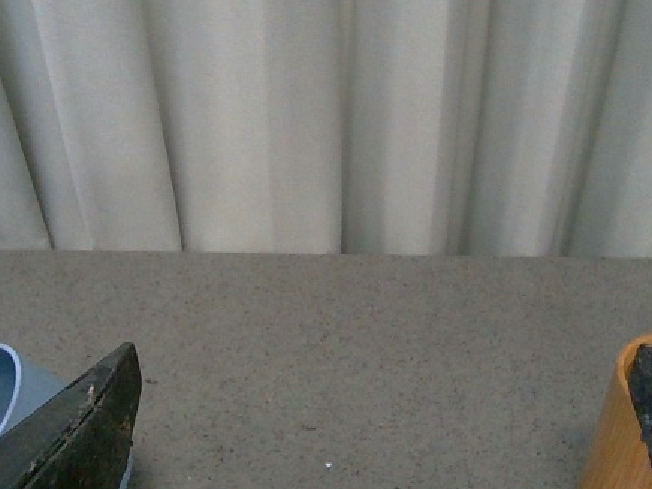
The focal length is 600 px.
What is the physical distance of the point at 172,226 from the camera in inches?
24.71

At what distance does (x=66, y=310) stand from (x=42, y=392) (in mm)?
242

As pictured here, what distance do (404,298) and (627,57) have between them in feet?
1.046

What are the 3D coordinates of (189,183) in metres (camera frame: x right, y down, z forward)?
(-0.142, -0.064, 0.616)

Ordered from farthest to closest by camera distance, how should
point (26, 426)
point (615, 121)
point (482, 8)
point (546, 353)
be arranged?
point (615, 121), point (482, 8), point (546, 353), point (26, 426)

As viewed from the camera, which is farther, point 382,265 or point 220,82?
point 382,265

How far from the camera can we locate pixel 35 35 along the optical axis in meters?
0.529

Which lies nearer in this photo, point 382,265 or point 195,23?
point 195,23

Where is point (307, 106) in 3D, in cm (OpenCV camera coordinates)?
(-1.7, -12.8, 54.8)

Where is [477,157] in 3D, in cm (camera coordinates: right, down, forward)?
(16.0, -9.2, 62.5)

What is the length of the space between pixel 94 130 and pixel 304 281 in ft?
0.801

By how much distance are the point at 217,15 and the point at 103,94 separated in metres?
0.125

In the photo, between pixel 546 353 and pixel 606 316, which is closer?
pixel 546 353

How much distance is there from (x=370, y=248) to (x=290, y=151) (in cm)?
15.5

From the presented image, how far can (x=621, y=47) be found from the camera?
1.872 ft

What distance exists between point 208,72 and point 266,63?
63mm

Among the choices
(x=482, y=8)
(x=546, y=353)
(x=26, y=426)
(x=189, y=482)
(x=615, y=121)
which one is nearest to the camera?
(x=26, y=426)

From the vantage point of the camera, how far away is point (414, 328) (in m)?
0.533

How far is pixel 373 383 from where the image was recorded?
47.7 centimetres

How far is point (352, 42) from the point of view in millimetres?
554

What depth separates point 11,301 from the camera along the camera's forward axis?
56.4cm

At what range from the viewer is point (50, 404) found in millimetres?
83

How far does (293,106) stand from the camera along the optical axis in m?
0.544
